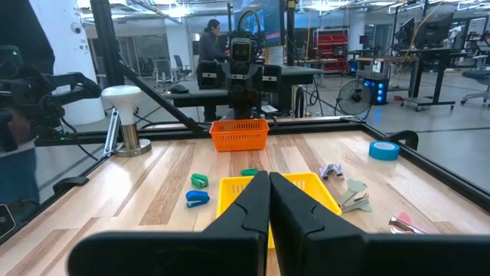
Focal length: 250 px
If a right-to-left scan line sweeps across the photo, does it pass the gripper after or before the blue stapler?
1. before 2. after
1

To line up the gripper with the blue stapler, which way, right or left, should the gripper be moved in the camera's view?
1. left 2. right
1

